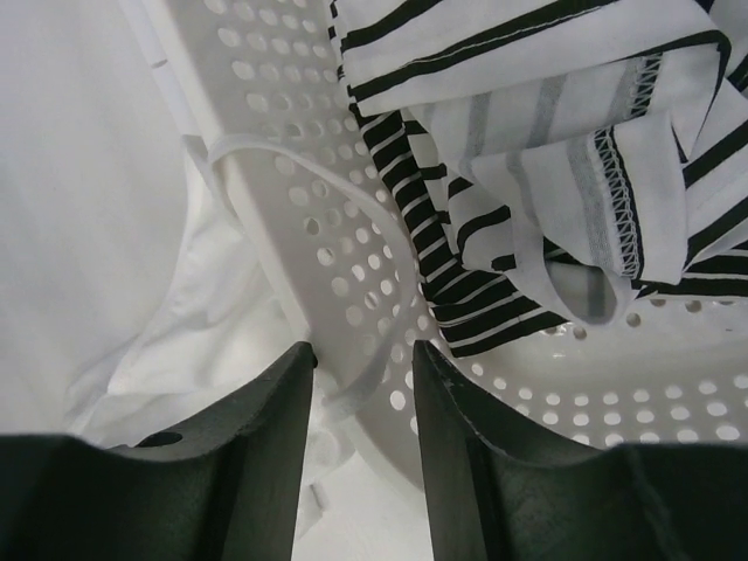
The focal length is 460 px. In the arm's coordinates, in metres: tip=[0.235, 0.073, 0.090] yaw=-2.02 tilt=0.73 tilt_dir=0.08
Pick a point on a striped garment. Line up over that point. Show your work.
Striped garment: pixel (482, 312)
Where the gripper would land: (382, 330)
Error right in the image ≈ 0.028 m
Error up in the image ≈ -0.001 m
Image right, in the arm's axes = (cos(yaw), sin(yaw)) = (cos(-2.02), sin(-2.02)) = (-0.434, -0.901)
Image up, in the arm's axes = (-sin(yaw), cos(yaw)) = (0.901, -0.434)
Move = error right · image right + error up · image up = 0.028 · (-0.434, -0.901) + (-0.001) · (0.901, -0.434) = (-0.013, -0.025) m
New position = tip + move = (0.235, 0.073) + (-0.013, -0.025) = (0.222, 0.048) m
Distance to move = √((-0.013)² + (-0.025)²) = 0.028 m
Lined up already (within 0.02 m)? 0.028 ≥ 0.02, so no
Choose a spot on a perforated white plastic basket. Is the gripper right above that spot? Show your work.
Perforated white plastic basket: pixel (660, 376)
Where the gripper would land: (382, 330)
Error right in the image ≈ 0.097 m
Error up in the image ≈ -0.022 m
Image right, in the arm's axes = (cos(yaw), sin(yaw)) = (cos(-2.02), sin(-2.02)) = (-0.434, -0.901)
Image up, in the arm's axes = (-sin(yaw), cos(yaw)) = (0.901, -0.434)
Move = error right · image right + error up · image up = 0.097 · (-0.434, -0.901) + (-0.022) · (0.901, -0.434) = (-0.062, -0.078) m
New position = tip + move = (0.235, 0.073) + (-0.062, -0.078) = (0.173, -0.005) m
Distance to move = √((-0.062)² + (-0.078)²) = 0.100 m
Lined up (within 0.02 m)? 0.100 ≥ 0.02, so no
